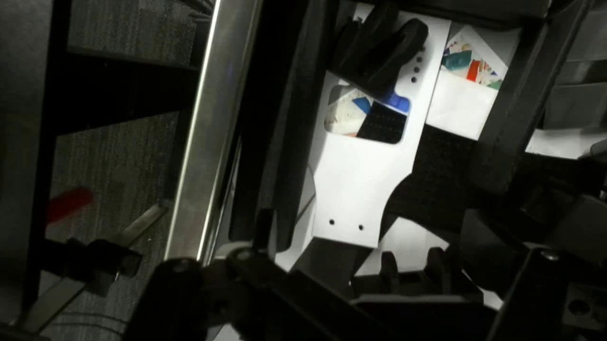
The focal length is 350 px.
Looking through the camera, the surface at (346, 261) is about 0.24 metres away.
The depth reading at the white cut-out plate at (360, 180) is 0.22 metres.
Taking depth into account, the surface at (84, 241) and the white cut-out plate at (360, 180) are 1.04 metres apart.
